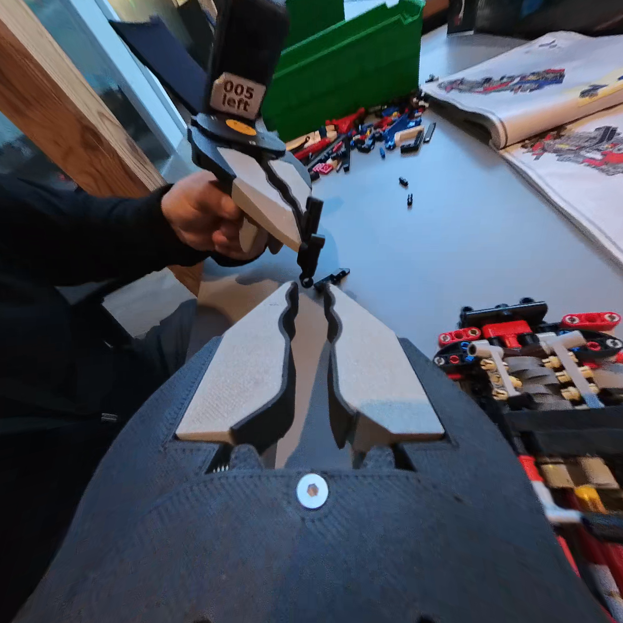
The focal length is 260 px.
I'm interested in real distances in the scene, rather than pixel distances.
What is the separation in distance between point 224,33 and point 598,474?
307 millimetres

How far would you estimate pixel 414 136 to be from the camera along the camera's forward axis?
1.221 feet

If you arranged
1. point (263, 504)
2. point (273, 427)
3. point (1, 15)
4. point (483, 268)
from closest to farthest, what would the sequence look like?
point (263, 504) → point (273, 427) → point (483, 268) → point (1, 15)

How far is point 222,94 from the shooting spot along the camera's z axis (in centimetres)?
20.9

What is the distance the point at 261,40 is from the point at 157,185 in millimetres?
968

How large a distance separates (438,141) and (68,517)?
561 mm

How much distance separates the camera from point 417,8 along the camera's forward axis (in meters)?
0.407

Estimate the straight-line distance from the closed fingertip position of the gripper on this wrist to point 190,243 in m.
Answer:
0.182

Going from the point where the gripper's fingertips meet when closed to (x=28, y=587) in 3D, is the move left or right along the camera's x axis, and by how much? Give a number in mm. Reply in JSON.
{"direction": "left", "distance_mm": 213}

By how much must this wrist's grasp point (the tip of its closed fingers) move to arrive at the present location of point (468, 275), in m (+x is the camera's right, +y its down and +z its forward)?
(0.128, -0.015, 0.059)

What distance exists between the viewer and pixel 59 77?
688 mm

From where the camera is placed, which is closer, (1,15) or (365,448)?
(365,448)

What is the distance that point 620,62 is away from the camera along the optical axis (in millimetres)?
268

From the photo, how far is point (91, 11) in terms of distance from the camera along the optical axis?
10.421ft

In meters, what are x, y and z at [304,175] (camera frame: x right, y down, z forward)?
(-0.006, -0.111, 0.214)

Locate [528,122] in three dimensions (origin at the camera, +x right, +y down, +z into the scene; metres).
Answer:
(0.222, -0.194, 0.268)

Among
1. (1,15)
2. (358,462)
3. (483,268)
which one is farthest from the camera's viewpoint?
(1,15)

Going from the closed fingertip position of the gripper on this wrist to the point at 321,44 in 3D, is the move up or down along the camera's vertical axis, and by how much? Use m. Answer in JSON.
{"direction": "up", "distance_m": 0.554}

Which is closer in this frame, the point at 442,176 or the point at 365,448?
the point at 365,448

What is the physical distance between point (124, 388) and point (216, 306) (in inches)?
6.30

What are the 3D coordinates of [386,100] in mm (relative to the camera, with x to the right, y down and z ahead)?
(135, -380, 470)

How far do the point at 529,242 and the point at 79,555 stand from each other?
0.289 metres

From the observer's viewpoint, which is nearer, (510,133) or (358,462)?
(358,462)

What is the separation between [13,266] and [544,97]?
1.901 ft

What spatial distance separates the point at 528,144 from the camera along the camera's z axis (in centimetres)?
27.5

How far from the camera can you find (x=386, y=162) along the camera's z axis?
35.8 cm

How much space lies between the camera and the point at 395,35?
0.400 meters
